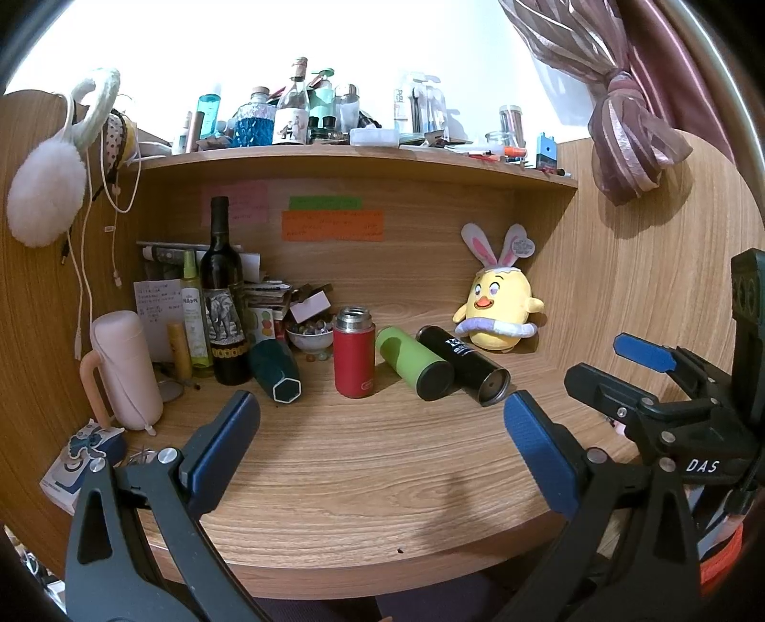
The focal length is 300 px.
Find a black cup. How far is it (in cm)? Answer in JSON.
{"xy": [464, 366], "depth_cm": 43.3}
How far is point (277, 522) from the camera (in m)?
0.21
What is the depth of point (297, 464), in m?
0.29
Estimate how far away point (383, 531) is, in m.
0.21
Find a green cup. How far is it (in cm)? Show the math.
Pixel: (413, 363)
Edge pixels: (399, 376), (427, 348)
Span in pixels = √((427 − 399)² + (376 − 348)²) = 40 px
Real span ≈ 6.2 cm
Depth = focal length × real span / span in pixels = 300 × 6.2 / 40 = 46.5 cm
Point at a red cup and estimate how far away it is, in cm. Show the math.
Pixel: (354, 357)
Edge pixels: (352, 398), (355, 307)
Span in pixels = √((355 − 352)² + (398 − 307)²) = 91 px
Real span ≈ 13.6 cm
Depth = focal length × real span / span in pixels = 300 × 13.6 / 91 = 44.8 cm
